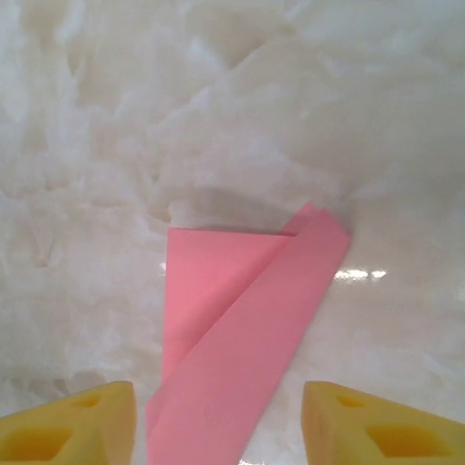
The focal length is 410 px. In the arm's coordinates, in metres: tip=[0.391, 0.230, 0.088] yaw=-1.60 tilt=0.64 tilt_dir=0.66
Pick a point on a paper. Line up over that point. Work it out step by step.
Paper: pixel (245, 293)
Going straight down, the gripper lands at: (302, 338)
Error right in the picture ≈ -0.023 m
Error up in the picture ≈ 0.017 m
Picture right, in the arm's axes = (cos(yaw), sin(yaw)) = (cos(-1.60), sin(-1.60)) = (-0.029, -1.000)
Picture up, in the arm's axes = (-sin(yaw), cos(yaw)) = (1.000, -0.029)
Move = error right × picture right + error up × picture up = -0.023 × (-0.029, -1.000) + 0.017 × (1.000, -0.029) = (0.018, 0.023) m
New position = tip + move = (0.391, 0.230) + (0.018, 0.023) = (0.409, 0.253) m
Length of the move = √(0.018² + 0.023²) = 0.029 m
Lined up already (within 0.02 m)? 0.029 ≥ 0.02, so no
